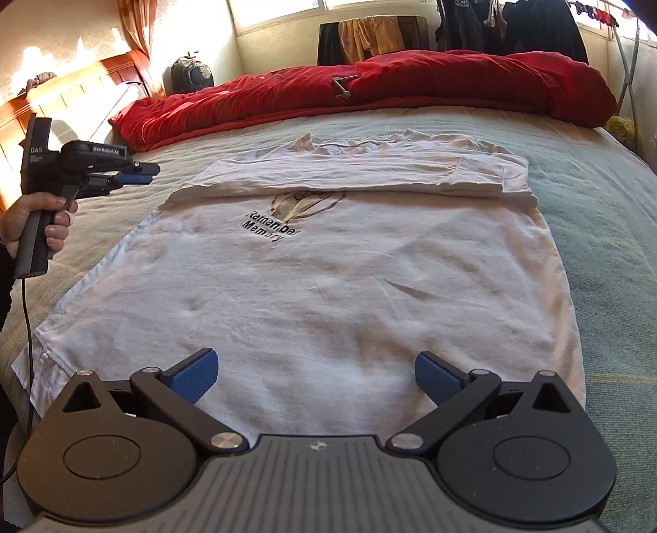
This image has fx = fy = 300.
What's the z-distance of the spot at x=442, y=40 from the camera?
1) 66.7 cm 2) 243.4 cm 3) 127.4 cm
3
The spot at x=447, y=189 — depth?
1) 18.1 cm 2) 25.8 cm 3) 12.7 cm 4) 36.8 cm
2
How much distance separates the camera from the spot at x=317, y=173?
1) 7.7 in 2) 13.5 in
2
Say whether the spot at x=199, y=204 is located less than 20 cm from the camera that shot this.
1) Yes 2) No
2
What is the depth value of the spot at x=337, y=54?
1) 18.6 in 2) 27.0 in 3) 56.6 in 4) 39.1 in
3
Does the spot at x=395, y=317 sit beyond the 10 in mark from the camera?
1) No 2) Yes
1
